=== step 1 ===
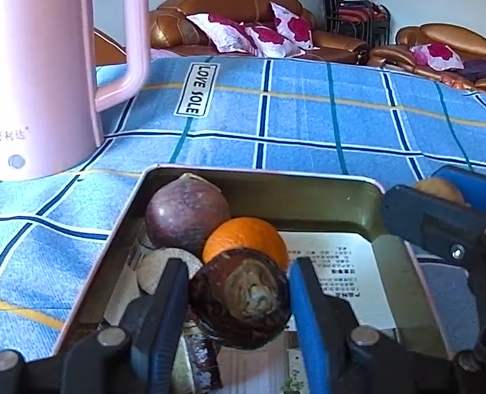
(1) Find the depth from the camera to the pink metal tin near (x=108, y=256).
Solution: Somewhere near 158 mm.
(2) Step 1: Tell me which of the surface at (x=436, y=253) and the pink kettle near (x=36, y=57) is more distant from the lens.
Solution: The pink kettle near (x=36, y=57) is the more distant one.
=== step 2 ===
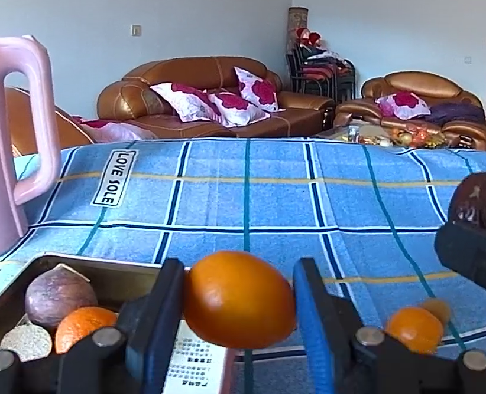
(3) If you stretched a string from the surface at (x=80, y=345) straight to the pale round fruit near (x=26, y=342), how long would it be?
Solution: About 138 mm.
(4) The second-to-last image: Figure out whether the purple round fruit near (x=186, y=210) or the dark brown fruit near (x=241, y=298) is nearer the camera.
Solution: Closer: the dark brown fruit
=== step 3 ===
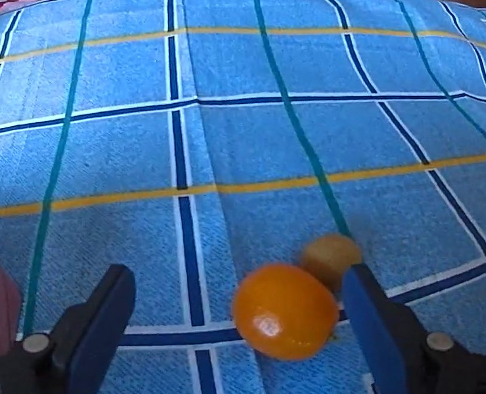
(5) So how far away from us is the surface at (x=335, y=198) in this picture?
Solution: I'd estimate 192 mm.
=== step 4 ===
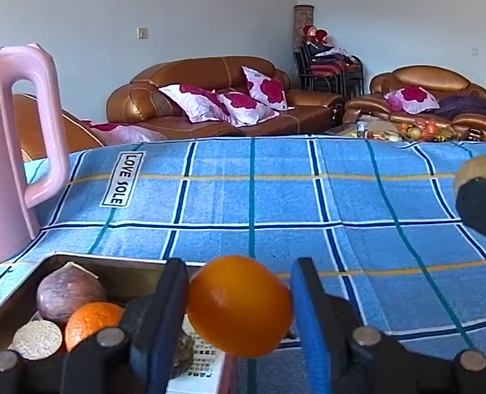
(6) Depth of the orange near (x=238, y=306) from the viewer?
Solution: About 112 mm.
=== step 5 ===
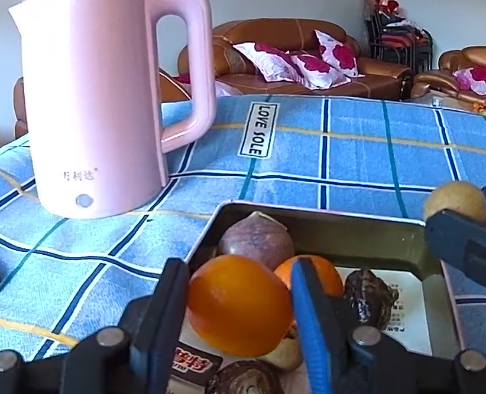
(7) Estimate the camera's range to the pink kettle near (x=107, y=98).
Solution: I'd say 281 mm.
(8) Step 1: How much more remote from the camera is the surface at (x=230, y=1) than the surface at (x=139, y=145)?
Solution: Close to 2222 mm.
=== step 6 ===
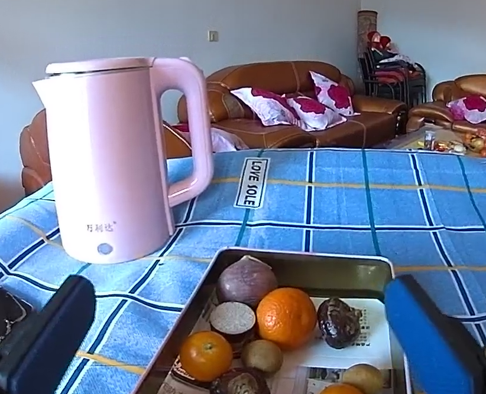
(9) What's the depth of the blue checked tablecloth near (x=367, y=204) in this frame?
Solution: Maybe 439 mm.
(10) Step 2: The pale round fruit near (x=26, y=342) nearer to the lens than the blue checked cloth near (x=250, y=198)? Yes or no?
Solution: yes
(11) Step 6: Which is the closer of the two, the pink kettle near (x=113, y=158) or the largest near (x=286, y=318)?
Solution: Closer: the largest
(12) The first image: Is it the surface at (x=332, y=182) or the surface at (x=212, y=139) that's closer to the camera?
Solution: Should be the surface at (x=332, y=182).
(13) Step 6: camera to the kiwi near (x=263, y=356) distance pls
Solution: Close to 224 mm.
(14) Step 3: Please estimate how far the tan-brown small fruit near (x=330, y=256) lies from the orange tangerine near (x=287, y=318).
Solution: Best guess: 38 mm.
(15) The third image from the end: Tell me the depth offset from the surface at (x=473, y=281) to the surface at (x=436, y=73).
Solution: The gap is 2992 mm.
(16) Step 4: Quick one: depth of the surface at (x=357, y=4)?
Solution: I'd estimate 3770 mm.
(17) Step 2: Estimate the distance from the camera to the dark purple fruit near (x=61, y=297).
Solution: 194 mm.
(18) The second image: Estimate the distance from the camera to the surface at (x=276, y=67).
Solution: Estimated at 4152 mm.
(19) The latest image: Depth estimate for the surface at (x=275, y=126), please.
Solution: About 2261 mm from the camera.
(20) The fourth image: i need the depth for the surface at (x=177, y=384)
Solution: Its depth is about 193 mm.
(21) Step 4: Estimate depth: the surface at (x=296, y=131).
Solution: Estimated at 2735 mm.
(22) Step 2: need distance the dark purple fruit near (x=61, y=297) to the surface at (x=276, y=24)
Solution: Looks like 4414 mm.
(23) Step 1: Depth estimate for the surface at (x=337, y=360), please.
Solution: I'd say 74 mm.
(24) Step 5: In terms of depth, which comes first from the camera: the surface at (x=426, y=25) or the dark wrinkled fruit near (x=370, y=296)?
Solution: Going with the dark wrinkled fruit near (x=370, y=296).
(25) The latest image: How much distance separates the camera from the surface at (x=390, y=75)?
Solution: Approximately 3553 mm.
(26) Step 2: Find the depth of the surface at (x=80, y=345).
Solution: The surface at (x=80, y=345) sits about 73 mm away.
